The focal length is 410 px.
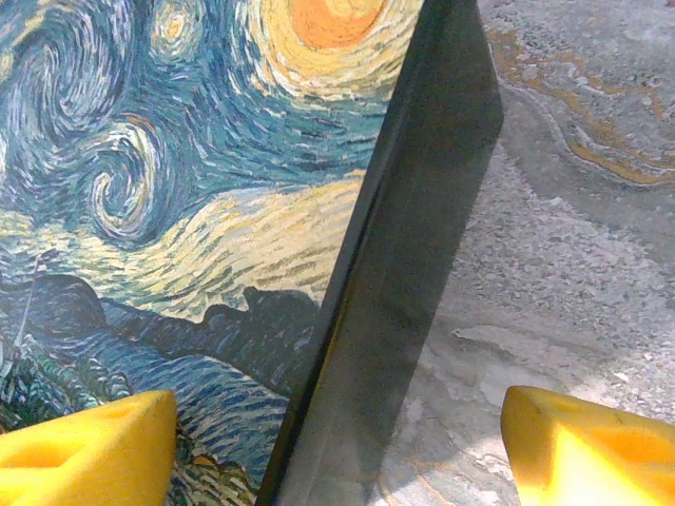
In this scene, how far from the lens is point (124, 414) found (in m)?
0.079

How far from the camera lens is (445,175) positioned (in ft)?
0.357

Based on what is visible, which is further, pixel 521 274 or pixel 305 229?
pixel 521 274

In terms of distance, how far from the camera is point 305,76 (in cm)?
8.3

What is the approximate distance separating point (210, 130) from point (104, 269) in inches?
1.95

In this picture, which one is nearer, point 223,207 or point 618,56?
point 223,207

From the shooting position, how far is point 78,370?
0.370ft

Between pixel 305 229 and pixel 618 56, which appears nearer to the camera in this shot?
pixel 305 229

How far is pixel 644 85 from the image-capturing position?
12.9 centimetres

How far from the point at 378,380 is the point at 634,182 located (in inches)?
3.95

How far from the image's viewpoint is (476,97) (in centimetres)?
10.9

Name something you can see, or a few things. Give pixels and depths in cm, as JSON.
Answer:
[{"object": "Starry Night box", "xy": [159, 211], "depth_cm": 10.2}]

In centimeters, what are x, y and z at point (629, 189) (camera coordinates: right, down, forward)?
(9.1, -2.0, 12.8)

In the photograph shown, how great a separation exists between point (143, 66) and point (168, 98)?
0.016 meters

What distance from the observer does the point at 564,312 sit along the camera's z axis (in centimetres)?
13.3

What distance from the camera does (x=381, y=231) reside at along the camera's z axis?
81mm

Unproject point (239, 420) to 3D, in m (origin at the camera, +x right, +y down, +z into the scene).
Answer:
(-0.020, 0.034, 0.083)

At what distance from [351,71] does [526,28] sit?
0.351 feet
